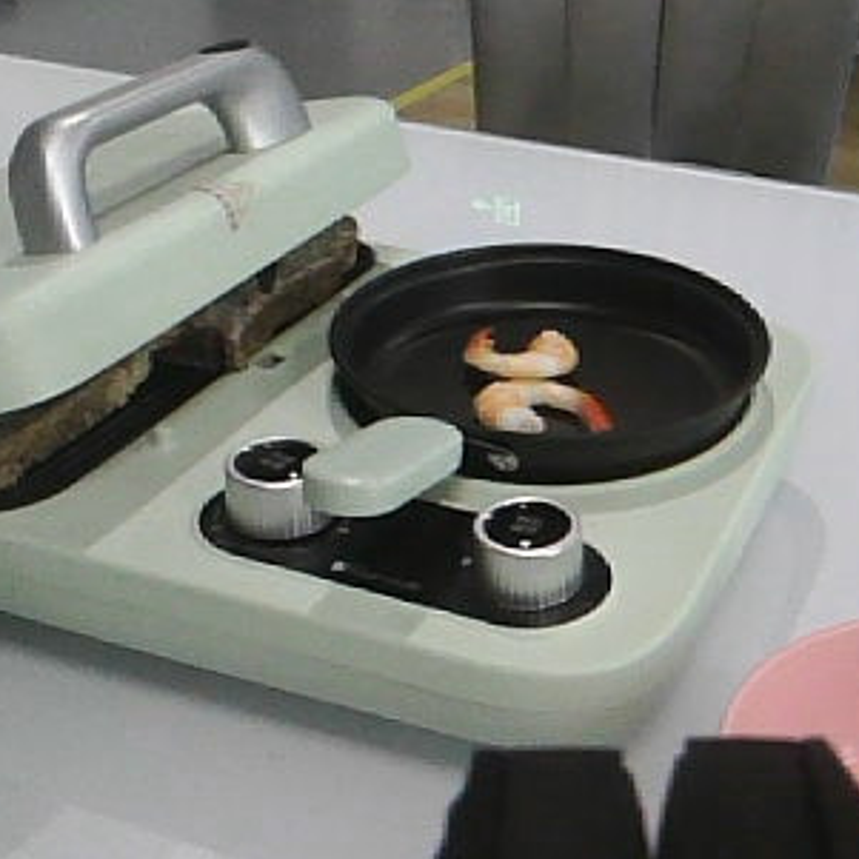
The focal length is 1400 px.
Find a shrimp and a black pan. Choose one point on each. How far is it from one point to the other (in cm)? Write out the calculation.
Shrimp: at (503, 400), depth: about 50.1 cm
Black pan: at (669, 341), depth: about 56.5 cm
Offset across the image: about 6.7 cm
Depth offset = 56.5 - 50.1 = 6.4 cm
Total distance = sqrt(offset across the image^2 + depth offset^2) = sqrt(6.7^2 + 6.4^2) = 9.3 cm
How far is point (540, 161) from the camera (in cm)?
92.0
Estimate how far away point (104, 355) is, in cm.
42.7
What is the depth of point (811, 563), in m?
0.54
